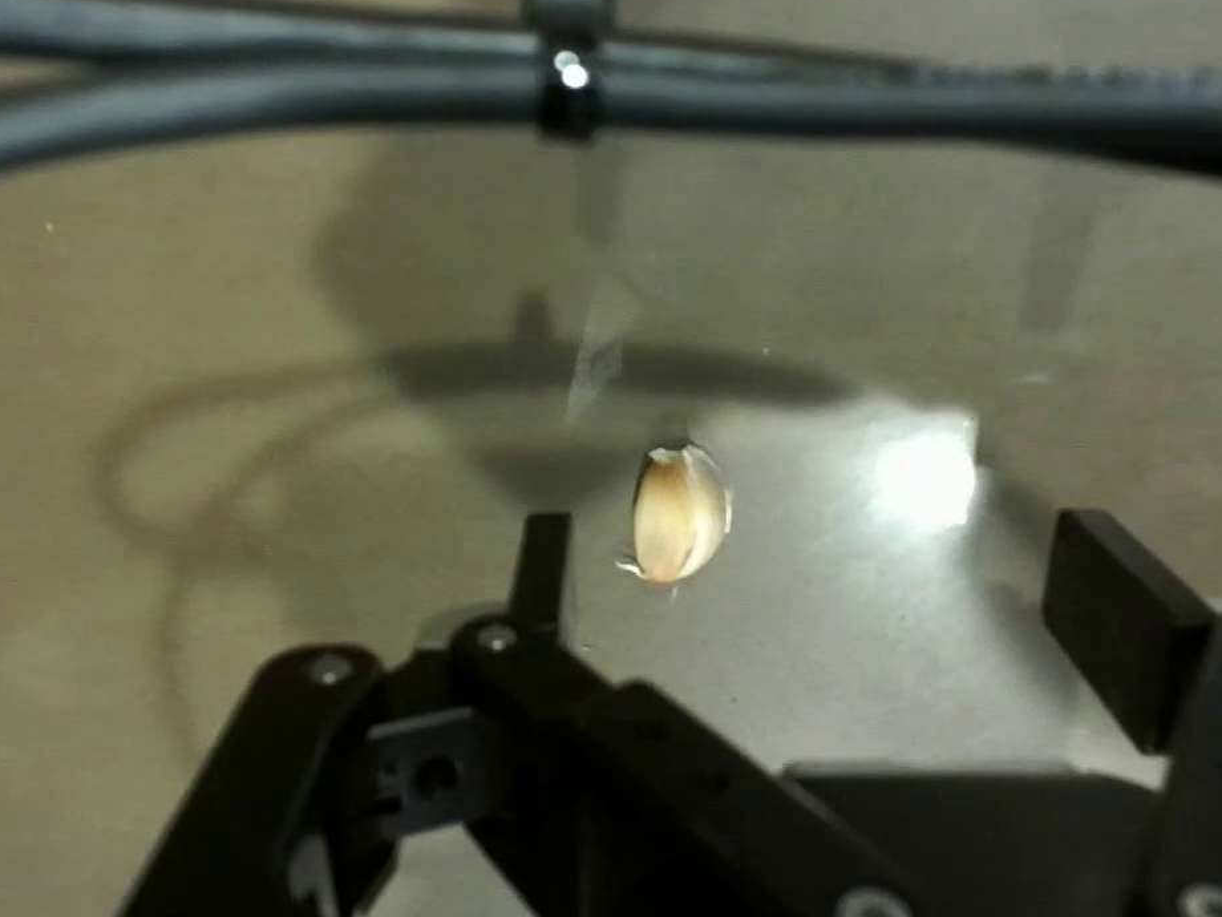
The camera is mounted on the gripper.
The real-world length of the scrap comes to approximately 3.2 cm.
Measured across, the scrap comes to 2.2 cm.
